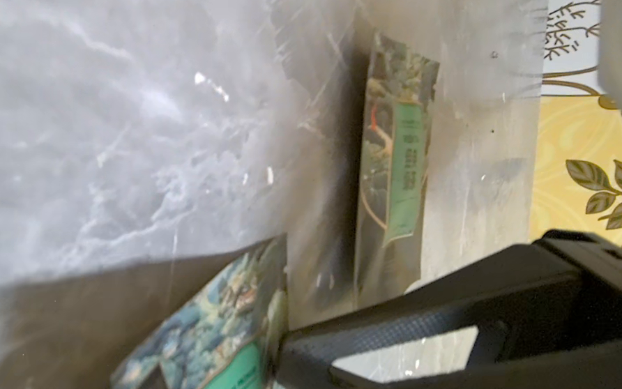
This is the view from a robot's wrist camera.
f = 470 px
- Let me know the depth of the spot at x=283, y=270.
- 0.136 m.
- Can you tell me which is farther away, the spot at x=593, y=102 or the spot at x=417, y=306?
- The spot at x=593, y=102.
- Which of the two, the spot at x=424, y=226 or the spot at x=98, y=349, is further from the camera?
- The spot at x=424, y=226.
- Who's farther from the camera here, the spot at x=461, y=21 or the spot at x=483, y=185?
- The spot at x=483, y=185.
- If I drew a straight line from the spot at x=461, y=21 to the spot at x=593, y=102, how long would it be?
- 0.393 m.
